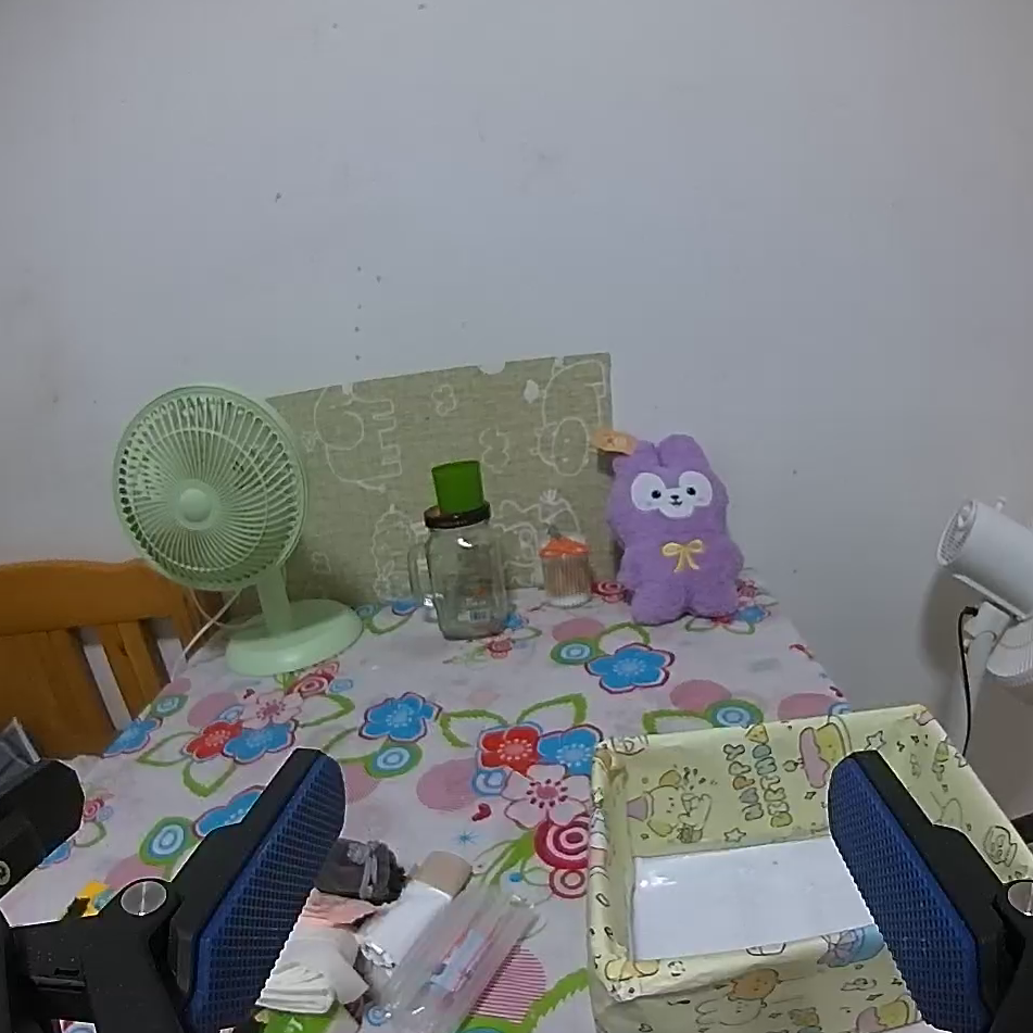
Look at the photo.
Which one is more distant from the lens: the purple plush bunny or the yellow cartoon-print storage box? Reply in plain English.
The purple plush bunny is the farther one.

In this image, is the purple plush bunny narrower than 8 inches?
Yes.

